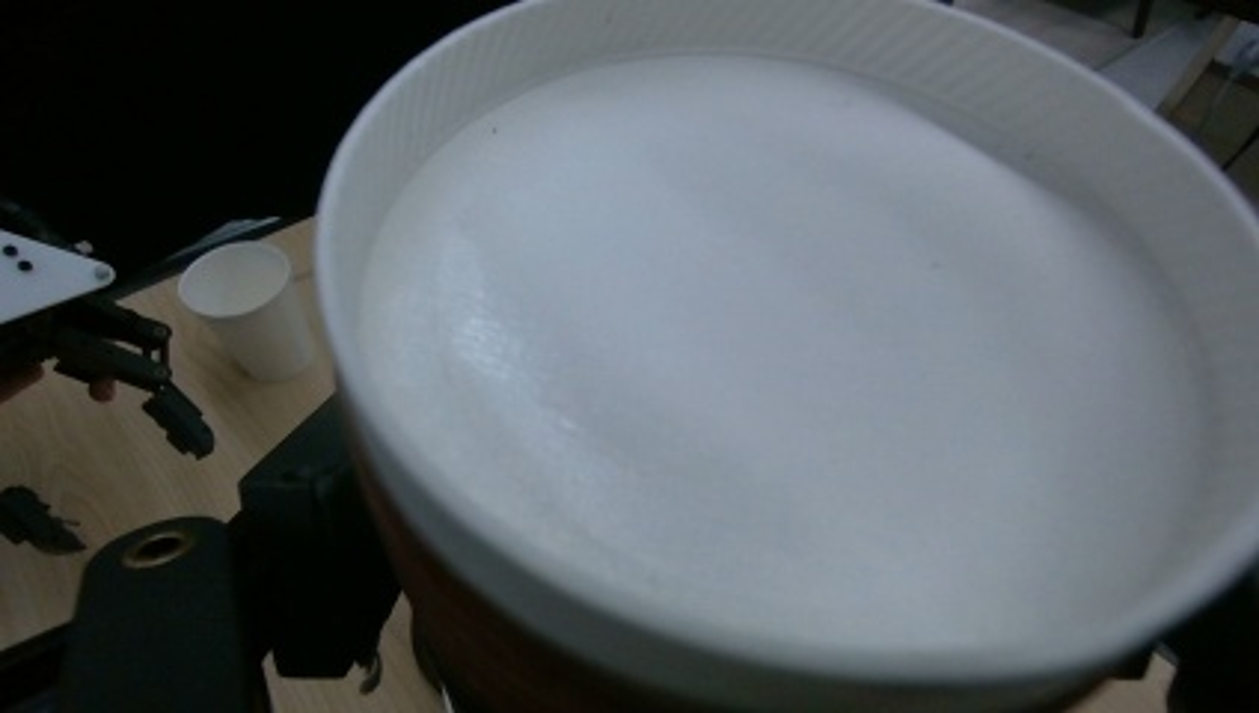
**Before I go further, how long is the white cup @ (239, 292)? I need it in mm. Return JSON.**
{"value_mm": 103}

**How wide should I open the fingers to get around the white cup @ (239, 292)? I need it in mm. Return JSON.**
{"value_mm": 65}

